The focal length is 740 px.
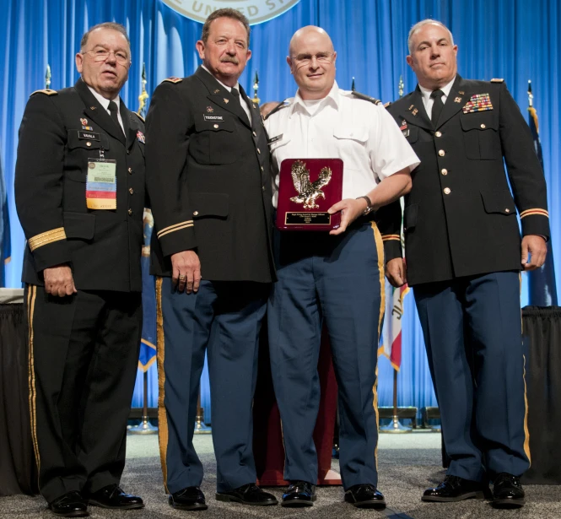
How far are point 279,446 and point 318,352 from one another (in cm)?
51

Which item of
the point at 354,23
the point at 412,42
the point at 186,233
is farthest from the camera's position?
the point at 354,23

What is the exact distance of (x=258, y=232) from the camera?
8.19 ft

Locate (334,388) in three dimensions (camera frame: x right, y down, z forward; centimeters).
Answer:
(22, 52, 296)

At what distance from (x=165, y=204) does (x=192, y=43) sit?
3.39m

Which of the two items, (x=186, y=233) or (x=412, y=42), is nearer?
(x=186, y=233)

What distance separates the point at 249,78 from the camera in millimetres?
5551

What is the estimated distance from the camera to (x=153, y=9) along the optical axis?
17.8ft

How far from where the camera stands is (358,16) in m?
5.64

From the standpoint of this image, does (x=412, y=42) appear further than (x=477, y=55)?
No

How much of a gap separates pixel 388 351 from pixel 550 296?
125 centimetres

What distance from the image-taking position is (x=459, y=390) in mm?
2611

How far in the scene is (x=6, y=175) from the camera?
5199mm

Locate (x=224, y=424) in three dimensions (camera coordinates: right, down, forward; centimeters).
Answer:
(-19, 56, 250)

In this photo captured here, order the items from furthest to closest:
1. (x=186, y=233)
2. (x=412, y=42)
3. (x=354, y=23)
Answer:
1. (x=354, y=23)
2. (x=412, y=42)
3. (x=186, y=233)

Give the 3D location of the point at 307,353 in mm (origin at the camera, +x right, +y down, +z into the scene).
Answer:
(92, 321, 2529)

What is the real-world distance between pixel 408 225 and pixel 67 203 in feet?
3.98

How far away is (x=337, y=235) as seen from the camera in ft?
8.33

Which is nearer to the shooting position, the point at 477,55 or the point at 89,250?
the point at 89,250

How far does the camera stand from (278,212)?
244 cm

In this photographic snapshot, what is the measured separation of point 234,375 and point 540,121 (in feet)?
13.6

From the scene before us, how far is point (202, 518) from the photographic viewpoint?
221 cm

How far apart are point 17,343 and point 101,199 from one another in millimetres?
672
